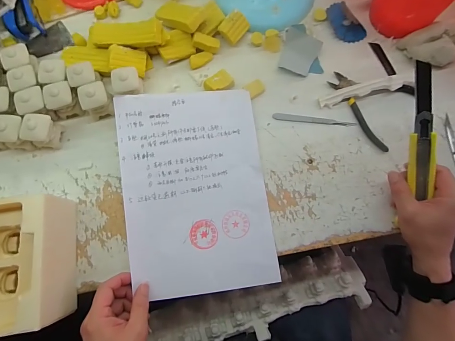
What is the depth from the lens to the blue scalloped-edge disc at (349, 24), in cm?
50.6
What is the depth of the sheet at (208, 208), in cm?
42.0
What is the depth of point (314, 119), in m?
0.461
